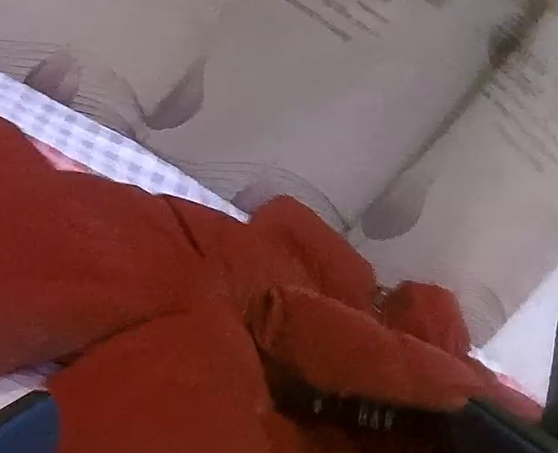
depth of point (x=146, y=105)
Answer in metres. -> 0.551 m
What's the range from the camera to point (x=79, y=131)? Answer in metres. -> 0.520 m
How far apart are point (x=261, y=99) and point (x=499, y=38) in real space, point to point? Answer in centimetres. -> 23.7 cm
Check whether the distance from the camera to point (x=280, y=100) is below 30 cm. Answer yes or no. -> no
